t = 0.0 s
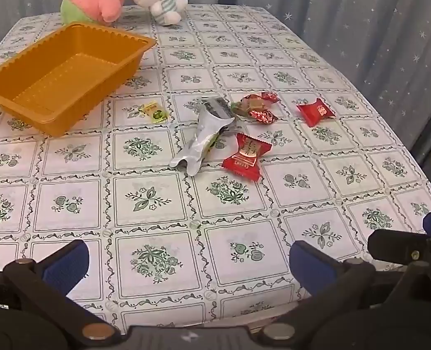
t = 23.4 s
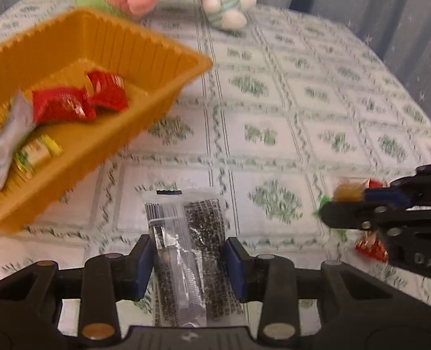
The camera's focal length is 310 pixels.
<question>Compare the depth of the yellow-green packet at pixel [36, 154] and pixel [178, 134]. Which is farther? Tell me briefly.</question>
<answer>Pixel [178, 134] sits farther back.</answer>
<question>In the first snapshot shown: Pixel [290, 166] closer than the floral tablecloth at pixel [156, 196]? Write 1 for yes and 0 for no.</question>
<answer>0</answer>
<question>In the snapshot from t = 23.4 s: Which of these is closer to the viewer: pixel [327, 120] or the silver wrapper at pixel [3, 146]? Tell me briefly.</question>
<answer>The nearer one is the silver wrapper at pixel [3, 146].</answer>
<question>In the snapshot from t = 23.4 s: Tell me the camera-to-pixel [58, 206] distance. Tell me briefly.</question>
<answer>Pixel [58, 206] sits about 23.7 cm away.</answer>
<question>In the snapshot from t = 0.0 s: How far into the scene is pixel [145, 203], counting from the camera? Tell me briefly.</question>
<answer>36.6 cm from the camera.</answer>
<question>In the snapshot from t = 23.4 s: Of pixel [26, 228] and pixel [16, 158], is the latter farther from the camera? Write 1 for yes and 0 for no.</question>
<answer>1</answer>
